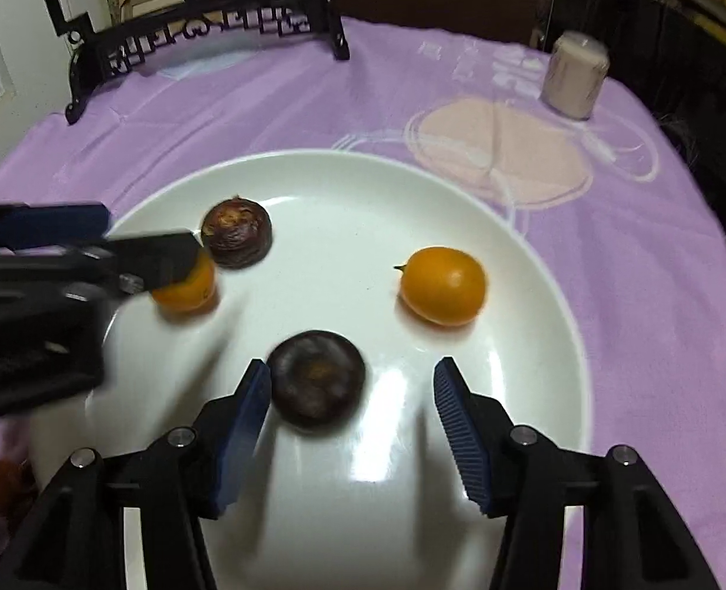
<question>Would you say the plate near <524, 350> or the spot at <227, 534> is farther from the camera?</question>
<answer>plate near <524, 350></answer>
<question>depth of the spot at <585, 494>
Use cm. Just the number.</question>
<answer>6.5</answer>
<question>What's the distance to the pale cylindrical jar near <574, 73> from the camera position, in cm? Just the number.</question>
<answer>27.0</answer>
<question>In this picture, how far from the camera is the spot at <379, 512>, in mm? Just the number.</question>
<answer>127</answer>
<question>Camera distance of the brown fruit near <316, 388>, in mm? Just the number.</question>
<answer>133</answer>
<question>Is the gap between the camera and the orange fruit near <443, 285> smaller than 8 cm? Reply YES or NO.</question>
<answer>NO.</answer>
